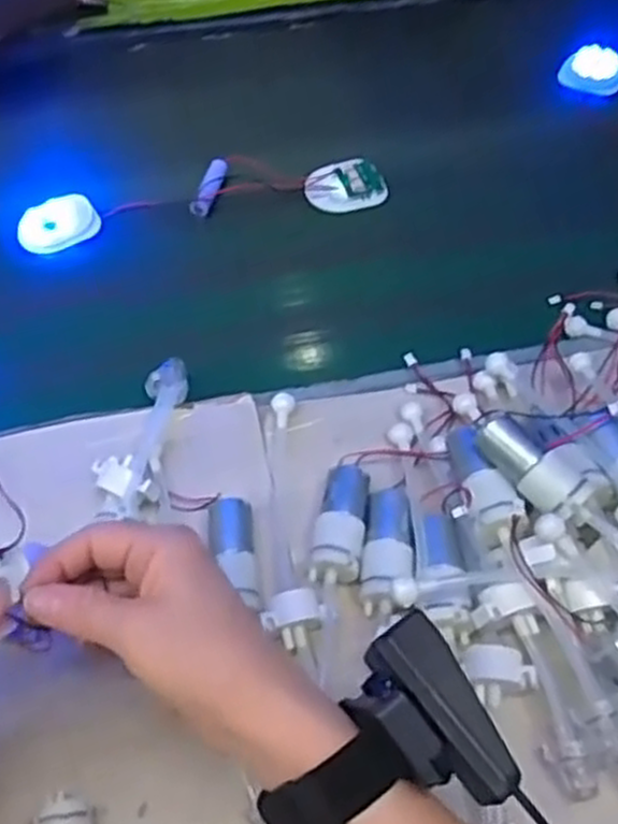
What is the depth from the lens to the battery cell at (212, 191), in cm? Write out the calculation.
Edge pixels: (224, 158), (197, 217)
Actual size parallel to the image plane ≈ 4.8 cm
Size in pixels = sqrt((224 - 197)^2 + (217 - 158)^2) = 65 px
Focal length ≈ 840 px
Distance from the camera = focal length * actual size / size in pixels = 840 * 4.8 / 65 = 62.0 cm
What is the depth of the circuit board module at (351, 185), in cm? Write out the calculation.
Edge pixels: (305, 198), (383, 177)
Actual size parallel to the image plane ≈ 6.1 cm
Size in pixels = sqrt((383 - 305)^2 + (198 - 177)^2) = 81 px
Distance from the camera = focal length * actual size / size in pixels = 840 * 6.1 / 81 = 63.3 cm
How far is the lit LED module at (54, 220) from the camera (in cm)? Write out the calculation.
Edge pixels: (17, 240), (95, 209)
Actual size parallel to the image plane ≈ 6.1 cm
Size in pixels = sqrt((95 - 17)^2 + (240 - 209)^2) = 84 px
Distance from the camera = focal length * actual size / size in pixels = 840 * 6.1 / 84 = 61.0 cm
